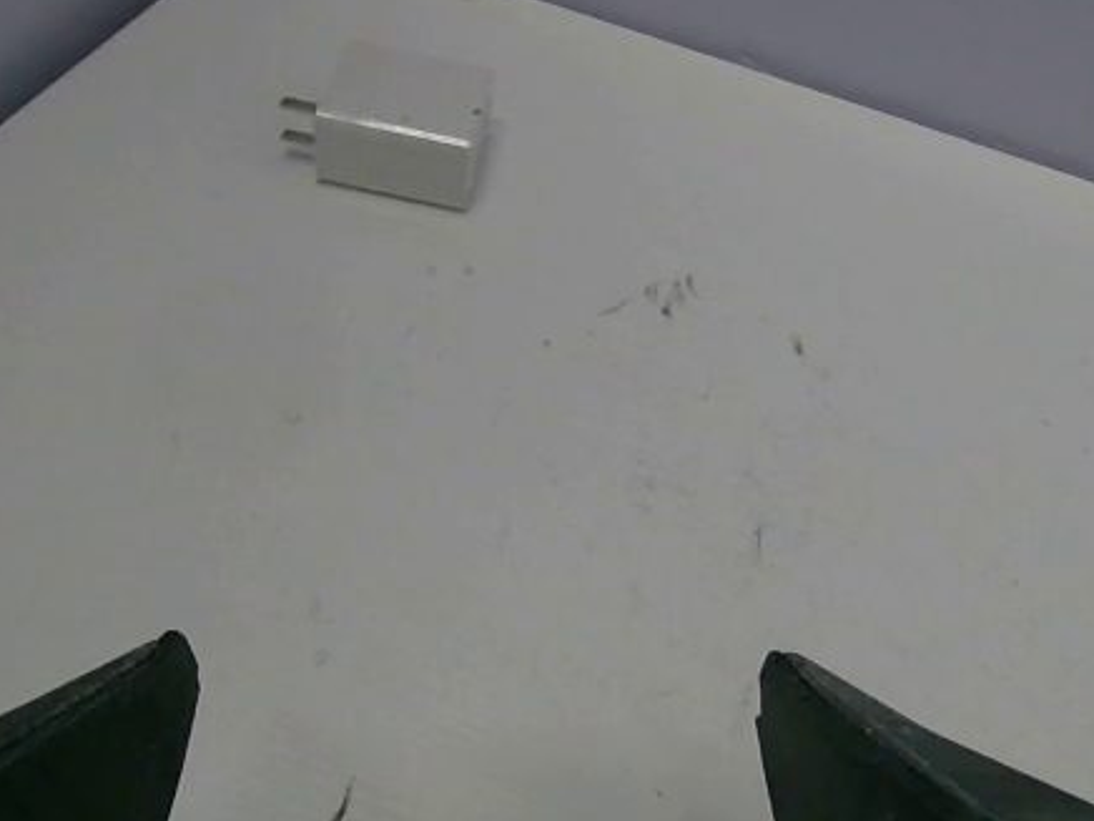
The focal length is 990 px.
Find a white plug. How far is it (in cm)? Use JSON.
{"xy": [397, 126], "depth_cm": 34.0}
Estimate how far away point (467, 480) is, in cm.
28.9
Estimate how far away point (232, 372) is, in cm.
30.1
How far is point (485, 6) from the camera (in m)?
0.445
